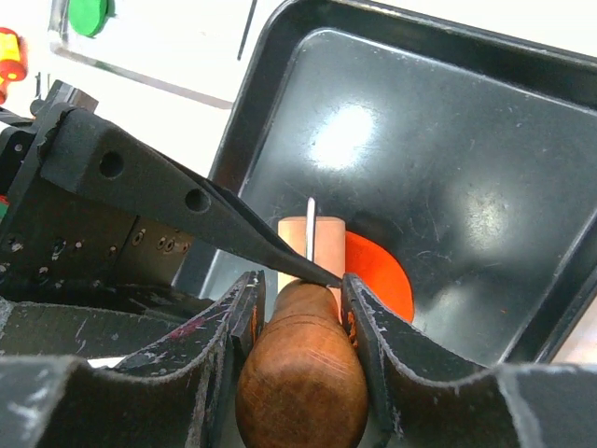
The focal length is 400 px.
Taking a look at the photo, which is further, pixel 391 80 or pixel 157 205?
pixel 391 80

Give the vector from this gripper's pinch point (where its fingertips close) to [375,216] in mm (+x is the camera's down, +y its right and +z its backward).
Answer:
(-26, 47, -105)

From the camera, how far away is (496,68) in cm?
21.0

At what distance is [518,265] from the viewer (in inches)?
8.18

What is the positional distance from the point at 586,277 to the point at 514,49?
0.113 m

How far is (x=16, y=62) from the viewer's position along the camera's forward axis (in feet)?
1.672

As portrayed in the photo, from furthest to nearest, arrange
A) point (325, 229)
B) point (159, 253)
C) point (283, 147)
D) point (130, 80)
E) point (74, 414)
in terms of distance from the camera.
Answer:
point (130, 80) > point (283, 147) > point (325, 229) > point (159, 253) > point (74, 414)

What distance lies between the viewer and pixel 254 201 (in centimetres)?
30.9

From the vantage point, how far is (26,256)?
0.389 ft

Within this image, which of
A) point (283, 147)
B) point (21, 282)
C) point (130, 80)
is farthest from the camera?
point (130, 80)

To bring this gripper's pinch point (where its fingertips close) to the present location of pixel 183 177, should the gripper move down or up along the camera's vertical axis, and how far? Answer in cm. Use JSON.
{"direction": "up", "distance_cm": 3.7}

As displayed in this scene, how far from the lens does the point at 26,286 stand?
0.122 metres

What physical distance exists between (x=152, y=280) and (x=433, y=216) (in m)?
0.156

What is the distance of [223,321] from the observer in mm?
97

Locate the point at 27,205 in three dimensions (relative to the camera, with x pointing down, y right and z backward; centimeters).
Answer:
(-0.5, -7.4, -11.3)

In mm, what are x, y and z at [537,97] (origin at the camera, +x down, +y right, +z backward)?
(-66, 124, -204)

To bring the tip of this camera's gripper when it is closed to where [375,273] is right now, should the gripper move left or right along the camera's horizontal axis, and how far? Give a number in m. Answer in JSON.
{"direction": "right", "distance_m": 0.046}

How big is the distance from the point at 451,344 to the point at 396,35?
0.186 m

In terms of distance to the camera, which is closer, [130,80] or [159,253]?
[159,253]

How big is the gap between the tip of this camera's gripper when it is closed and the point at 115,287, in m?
0.072

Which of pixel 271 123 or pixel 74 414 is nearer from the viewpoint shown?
pixel 74 414

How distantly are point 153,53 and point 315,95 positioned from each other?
19.2 cm

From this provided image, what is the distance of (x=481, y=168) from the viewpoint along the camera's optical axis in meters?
0.219

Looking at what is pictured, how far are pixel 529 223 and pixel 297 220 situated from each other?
0.121 meters

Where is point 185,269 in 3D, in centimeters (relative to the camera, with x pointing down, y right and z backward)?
(3.9, -9.8, -35.2)

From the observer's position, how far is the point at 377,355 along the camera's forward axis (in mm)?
77

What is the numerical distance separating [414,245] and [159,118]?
0.860 feet
